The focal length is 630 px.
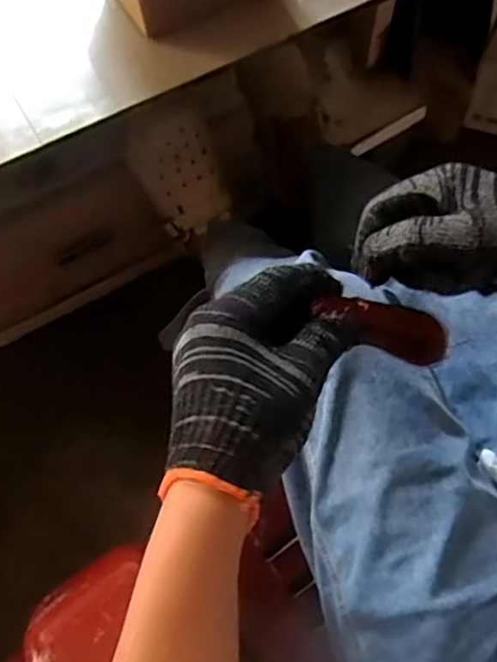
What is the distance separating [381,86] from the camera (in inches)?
41.30

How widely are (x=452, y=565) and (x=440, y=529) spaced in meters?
0.026

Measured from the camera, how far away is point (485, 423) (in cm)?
52.8

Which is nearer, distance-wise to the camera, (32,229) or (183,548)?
(183,548)

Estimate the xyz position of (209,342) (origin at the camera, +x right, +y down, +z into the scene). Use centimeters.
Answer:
(-1.7, 0.7, 28.8)

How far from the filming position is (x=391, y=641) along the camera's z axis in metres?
0.419

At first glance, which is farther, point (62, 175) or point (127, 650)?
point (62, 175)

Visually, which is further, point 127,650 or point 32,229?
point 32,229

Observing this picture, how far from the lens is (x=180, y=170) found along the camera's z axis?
763 mm

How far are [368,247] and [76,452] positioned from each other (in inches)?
27.10

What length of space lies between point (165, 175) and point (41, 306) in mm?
273

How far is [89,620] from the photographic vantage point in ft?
1.076

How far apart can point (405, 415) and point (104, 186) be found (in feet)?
1.672

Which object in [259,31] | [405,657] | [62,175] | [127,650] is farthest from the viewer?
[62,175]

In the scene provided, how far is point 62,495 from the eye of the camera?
0.891 meters

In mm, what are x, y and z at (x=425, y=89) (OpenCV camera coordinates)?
(291, -386, 1039)

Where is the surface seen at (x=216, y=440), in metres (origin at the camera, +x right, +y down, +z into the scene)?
(-0.013, 0.048, 0.266)

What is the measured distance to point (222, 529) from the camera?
0.257m

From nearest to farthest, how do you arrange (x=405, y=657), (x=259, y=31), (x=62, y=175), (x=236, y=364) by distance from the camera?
1. (x=236, y=364)
2. (x=405, y=657)
3. (x=259, y=31)
4. (x=62, y=175)

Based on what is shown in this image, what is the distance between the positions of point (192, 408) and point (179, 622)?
8.9 centimetres

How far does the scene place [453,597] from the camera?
412 millimetres

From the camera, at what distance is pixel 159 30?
633mm

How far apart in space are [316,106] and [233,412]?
731 mm
